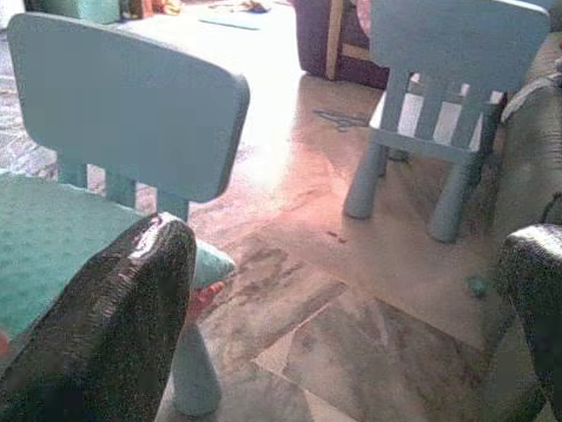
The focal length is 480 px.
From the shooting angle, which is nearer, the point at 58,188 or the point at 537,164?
the point at 58,188

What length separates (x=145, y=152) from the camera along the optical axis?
2.174 feet

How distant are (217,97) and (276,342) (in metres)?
0.632

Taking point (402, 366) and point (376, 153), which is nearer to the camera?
point (402, 366)

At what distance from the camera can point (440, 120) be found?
4.070 ft

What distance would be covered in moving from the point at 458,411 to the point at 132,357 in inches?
39.98

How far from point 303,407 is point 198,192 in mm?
521

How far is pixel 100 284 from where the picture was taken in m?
0.070

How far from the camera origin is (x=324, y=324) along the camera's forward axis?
3.585 feet

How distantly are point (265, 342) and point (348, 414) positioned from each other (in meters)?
0.232

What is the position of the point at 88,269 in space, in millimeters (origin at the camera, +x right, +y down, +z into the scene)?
(-29, 9, 74)

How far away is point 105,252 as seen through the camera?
0.078 m

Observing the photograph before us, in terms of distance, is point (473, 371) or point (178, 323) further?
point (473, 371)

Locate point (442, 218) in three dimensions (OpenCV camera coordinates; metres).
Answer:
(0.453, 0.021, 1.311)

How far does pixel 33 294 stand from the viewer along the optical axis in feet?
1.662

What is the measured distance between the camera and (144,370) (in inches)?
3.03

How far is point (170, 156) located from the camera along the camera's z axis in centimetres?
64.7
